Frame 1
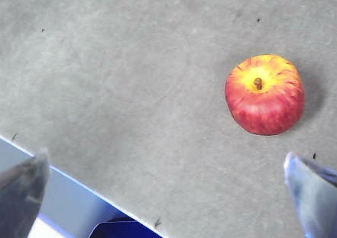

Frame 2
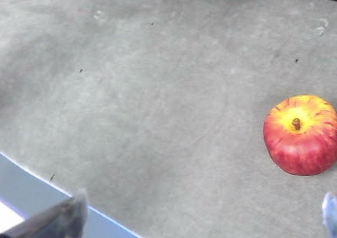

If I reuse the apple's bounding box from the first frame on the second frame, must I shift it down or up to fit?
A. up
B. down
B.
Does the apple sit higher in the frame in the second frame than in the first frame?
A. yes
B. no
B.
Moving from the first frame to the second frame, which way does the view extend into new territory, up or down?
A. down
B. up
B.
